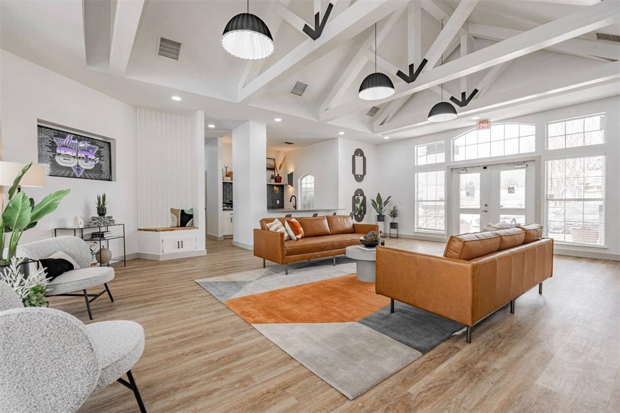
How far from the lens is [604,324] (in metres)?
2.61

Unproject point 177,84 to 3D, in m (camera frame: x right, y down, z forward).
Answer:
(-2.21, -2.04, 4.73)

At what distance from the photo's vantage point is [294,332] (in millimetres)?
2482

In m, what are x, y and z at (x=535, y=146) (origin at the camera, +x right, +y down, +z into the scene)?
(4.93, -1.30, 6.18)

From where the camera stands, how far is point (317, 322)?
266 cm

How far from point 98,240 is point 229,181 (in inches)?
188

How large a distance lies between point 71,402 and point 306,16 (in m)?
5.61

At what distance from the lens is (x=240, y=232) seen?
6930mm

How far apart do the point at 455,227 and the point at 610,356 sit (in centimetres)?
577

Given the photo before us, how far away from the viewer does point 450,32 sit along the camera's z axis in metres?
4.44

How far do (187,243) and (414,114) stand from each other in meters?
6.30

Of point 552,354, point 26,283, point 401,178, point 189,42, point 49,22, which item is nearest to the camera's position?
point 26,283

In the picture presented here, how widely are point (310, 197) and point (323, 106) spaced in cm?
375

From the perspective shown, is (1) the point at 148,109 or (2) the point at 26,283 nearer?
(2) the point at 26,283

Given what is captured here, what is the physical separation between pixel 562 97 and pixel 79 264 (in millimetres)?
7936

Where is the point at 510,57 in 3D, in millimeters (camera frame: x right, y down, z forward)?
(2710, -2021, 3832)

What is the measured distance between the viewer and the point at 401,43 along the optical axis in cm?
624

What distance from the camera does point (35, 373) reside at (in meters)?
0.96

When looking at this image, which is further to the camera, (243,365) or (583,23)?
(583,23)

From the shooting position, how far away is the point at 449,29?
4418 millimetres

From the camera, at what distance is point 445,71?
172 inches

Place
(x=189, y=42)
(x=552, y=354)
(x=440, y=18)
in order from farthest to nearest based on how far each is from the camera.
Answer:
(x=440, y=18) → (x=189, y=42) → (x=552, y=354)

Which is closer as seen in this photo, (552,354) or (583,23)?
(552,354)
